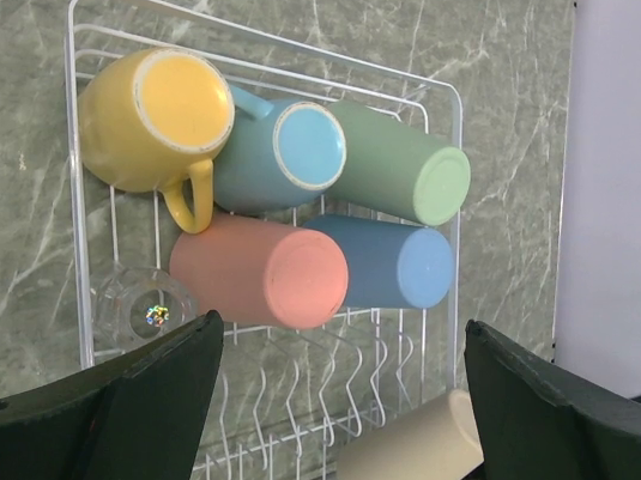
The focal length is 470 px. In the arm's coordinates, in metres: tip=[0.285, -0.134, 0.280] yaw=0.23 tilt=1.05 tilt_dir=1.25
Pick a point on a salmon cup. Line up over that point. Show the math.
Salmon cup: pixel (261, 273)
Where the gripper would land: (154, 288)
Error right in the picture ≈ 0.041 m
Error up in the picture ≈ 0.010 m
Picture right, in the arm's axes = (cos(yaw), sin(yaw)) = (cos(0.23), sin(0.23)) = (0.974, 0.228)
Picture up, in the arm's axes = (-sin(yaw), cos(yaw)) = (-0.228, 0.974)
Move = error right * picture right + error up * picture up = 0.041 * (0.974, 0.228) + 0.010 * (-0.228, 0.974) = (0.038, 0.019) m
New position = tip + move = (0.285, -0.134) + (0.038, 0.019) = (0.323, -0.115) m
Distance to move = sqrt(0.038^2 + 0.019^2) = 0.042 m
Already lined up (within 0.02 m)? 0.042 >= 0.02, so no
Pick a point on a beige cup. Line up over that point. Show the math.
Beige cup: pixel (411, 473)
Where the gripper would land: (154, 288)
Error right in the picture ≈ 0.174 m
Error up in the picture ≈ -0.151 m
Picture right, in the arm's axes = (cos(yaw), sin(yaw)) = (cos(0.23), sin(0.23)) = (0.974, 0.228)
Picture up, in the arm's axes = (-sin(yaw), cos(yaw)) = (-0.228, 0.974)
Move = error right * picture right + error up * picture up = 0.174 * (0.974, 0.228) + (-0.151) * (-0.228, 0.974) = (0.204, -0.107) m
New position = tip + move = (0.285, -0.134) + (0.204, -0.107) = (0.489, -0.241) m
Distance to move = sqrt(0.204^2 + (-0.107)^2) = 0.230 m
Already lined up (within 0.02 m)? 0.230 >= 0.02, so no
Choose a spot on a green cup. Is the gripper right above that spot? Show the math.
Green cup: pixel (405, 174)
Where the gripper would land: (154, 288)
Error right in the picture ≈ 0.149 m
Error up in the picture ≈ 0.077 m
Picture right, in the arm's axes = (cos(yaw), sin(yaw)) = (cos(0.23), sin(0.23)) = (0.974, 0.228)
Picture up, in the arm's axes = (-sin(yaw), cos(yaw)) = (-0.228, 0.974)
Move = error right * picture right + error up * picture up = 0.149 * (0.974, 0.228) + 0.077 * (-0.228, 0.974) = (0.128, 0.109) m
New position = tip + move = (0.285, -0.134) + (0.128, 0.109) = (0.413, -0.025) m
Distance to move = sqrt(0.128^2 + 0.109^2) = 0.168 m
Lined up (within 0.02 m)? 0.168 >= 0.02, so no
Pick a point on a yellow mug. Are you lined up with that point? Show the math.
Yellow mug: pixel (147, 116)
Where the gripper would land: (154, 288)
Error right in the picture ≈ -0.014 m
Error up in the picture ≈ 0.093 m
Picture right, in the arm's axes = (cos(yaw), sin(yaw)) = (cos(0.23), sin(0.23)) = (0.974, 0.228)
Picture up, in the arm's axes = (-sin(yaw), cos(yaw)) = (-0.228, 0.974)
Move = error right * picture right + error up * picture up = -0.014 * (0.974, 0.228) + 0.093 * (-0.228, 0.974) = (-0.035, 0.087) m
New position = tip + move = (0.285, -0.134) + (-0.035, 0.087) = (0.250, -0.047) m
Distance to move = sqrt((-0.035)^2 + 0.087^2) = 0.094 m
Lined up (within 0.02 m)? 0.094 >= 0.02, so no
